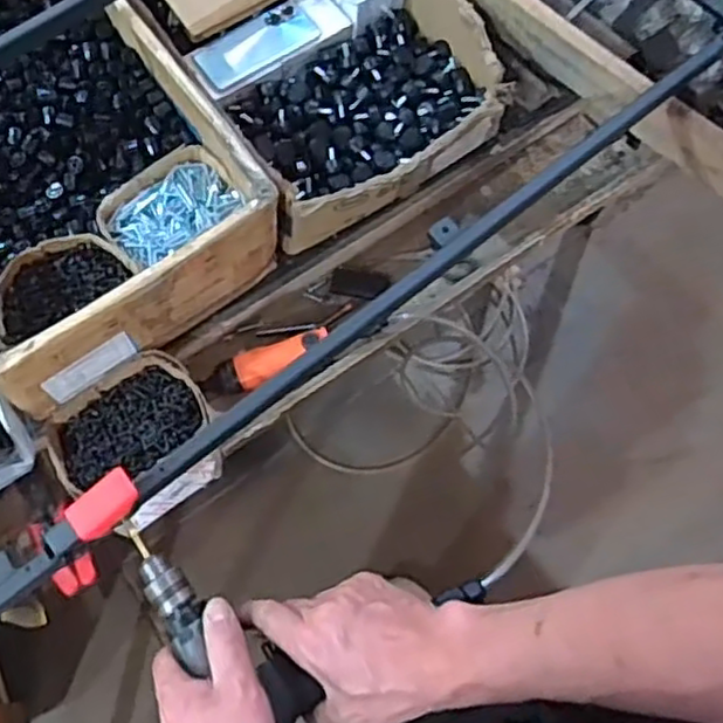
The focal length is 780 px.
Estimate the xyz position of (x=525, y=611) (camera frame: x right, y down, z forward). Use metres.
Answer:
(0.104, 0.159, 0.569)

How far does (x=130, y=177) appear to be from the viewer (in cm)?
89.4

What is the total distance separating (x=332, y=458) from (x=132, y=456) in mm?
763

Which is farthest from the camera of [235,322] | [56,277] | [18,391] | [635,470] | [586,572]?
[635,470]

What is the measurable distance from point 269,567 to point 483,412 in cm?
50.3

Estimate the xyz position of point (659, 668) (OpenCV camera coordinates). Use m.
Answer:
(0.168, 0.172, 0.517)

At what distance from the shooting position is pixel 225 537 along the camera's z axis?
1.52 m

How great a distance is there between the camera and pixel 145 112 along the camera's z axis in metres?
0.91

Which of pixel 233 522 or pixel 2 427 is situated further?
pixel 233 522

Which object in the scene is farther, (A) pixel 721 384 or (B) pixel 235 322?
(A) pixel 721 384

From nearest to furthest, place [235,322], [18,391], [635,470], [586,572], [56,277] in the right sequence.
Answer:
1. [18,391]
2. [56,277]
3. [235,322]
4. [586,572]
5. [635,470]

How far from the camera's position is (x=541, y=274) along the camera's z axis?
1.71 metres

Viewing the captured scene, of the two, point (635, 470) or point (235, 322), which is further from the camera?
point (635, 470)

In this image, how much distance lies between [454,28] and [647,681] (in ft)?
2.42

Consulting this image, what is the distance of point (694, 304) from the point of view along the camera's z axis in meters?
1.70

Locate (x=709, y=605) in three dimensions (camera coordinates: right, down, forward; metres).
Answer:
(0.194, 0.134, 0.507)

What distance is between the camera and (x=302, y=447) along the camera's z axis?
1.57 m

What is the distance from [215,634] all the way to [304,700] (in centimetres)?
8.1

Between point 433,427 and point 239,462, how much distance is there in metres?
0.38

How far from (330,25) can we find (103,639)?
110.1 cm

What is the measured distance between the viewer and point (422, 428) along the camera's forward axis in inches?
61.66

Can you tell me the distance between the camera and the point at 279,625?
61.2 centimetres

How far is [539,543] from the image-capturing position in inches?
60.20
